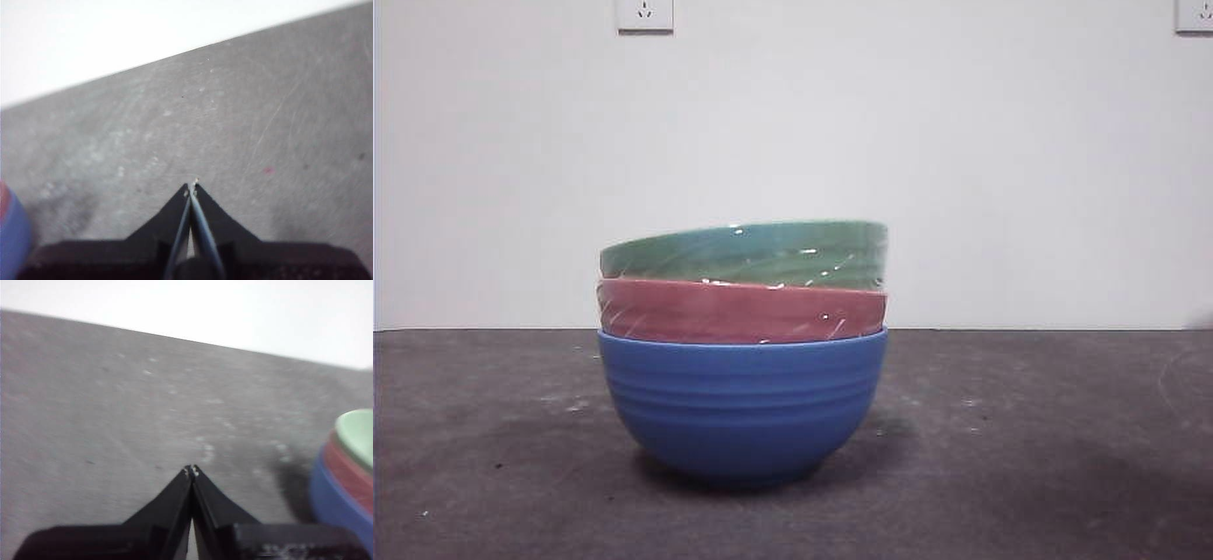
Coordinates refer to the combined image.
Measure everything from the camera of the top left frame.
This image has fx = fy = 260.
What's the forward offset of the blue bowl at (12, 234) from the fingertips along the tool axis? Something like 8.0 centimeters.
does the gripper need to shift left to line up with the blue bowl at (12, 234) Yes.
